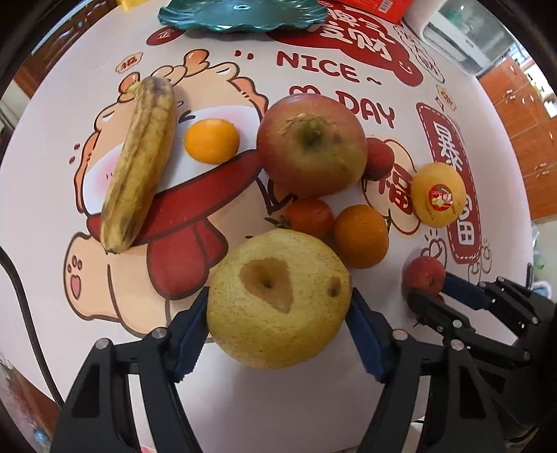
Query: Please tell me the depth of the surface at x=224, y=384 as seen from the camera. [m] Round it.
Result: around 0.12 meters
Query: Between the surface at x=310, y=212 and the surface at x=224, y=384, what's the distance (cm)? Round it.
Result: around 13 centimeters
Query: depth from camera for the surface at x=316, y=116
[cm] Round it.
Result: around 10 centimeters
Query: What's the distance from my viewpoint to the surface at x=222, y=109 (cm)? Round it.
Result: around 15 centimeters
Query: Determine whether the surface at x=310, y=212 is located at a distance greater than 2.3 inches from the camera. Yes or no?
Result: yes
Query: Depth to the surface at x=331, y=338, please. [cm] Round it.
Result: around 9 centimeters
